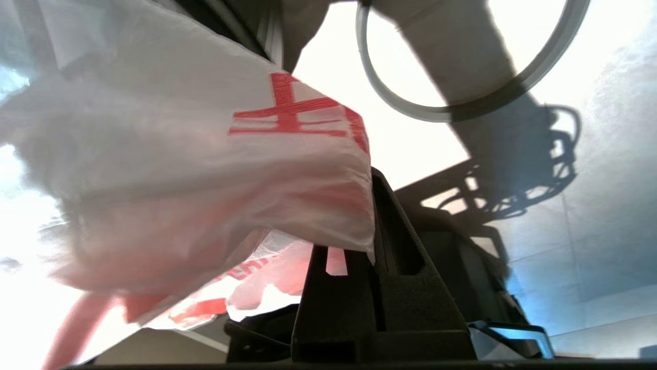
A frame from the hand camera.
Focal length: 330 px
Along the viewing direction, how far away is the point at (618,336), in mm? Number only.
835
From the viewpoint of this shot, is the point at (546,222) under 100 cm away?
yep
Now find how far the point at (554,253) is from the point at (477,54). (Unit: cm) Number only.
44.4
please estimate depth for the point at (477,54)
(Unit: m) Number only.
0.398
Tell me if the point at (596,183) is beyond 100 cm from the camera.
nope
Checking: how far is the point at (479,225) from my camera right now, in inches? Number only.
24.2
